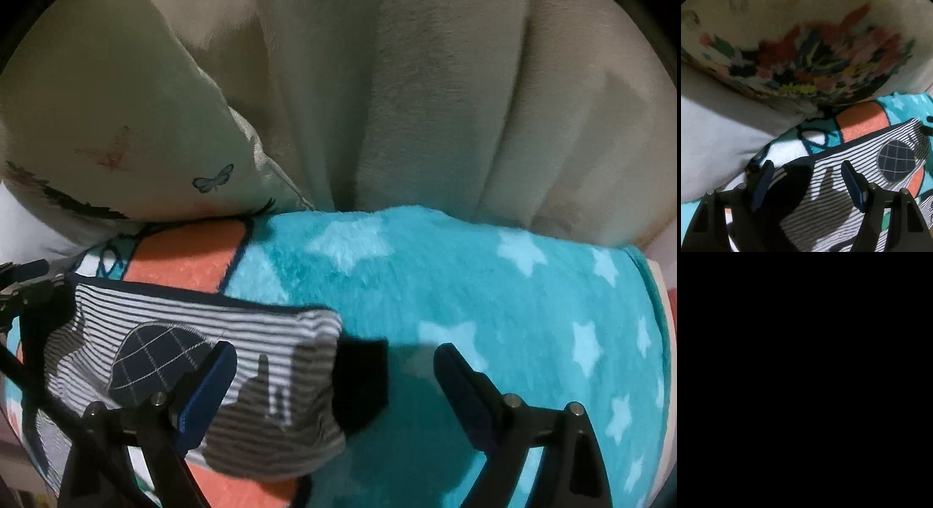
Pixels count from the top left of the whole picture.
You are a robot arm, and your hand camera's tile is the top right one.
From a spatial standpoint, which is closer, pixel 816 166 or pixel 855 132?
pixel 816 166

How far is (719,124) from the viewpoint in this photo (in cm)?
8.4

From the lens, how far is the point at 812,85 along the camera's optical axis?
0.094 metres

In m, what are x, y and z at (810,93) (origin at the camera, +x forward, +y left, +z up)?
(0.107, -0.003, 0.030)

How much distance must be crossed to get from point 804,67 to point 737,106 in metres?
0.074

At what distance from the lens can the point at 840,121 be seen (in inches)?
8.26

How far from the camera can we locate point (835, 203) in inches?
5.41

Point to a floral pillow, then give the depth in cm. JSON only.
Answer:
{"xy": [808, 68], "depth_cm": 7.3}

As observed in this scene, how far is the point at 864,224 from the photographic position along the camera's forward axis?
4.0cm

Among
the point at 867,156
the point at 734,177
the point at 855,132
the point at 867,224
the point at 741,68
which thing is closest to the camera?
the point at 867,224

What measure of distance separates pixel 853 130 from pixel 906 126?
0.150m

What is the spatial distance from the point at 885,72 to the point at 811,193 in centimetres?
16.9

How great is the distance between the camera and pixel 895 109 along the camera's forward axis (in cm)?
24.7

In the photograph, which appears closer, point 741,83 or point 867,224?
point 867,224

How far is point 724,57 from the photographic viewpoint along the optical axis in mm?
50

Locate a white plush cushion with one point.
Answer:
[701,135]

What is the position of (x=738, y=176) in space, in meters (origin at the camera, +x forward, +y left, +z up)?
(0.139, 0.098, -0.072)

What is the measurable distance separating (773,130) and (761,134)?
1.9cm

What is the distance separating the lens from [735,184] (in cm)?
13.5
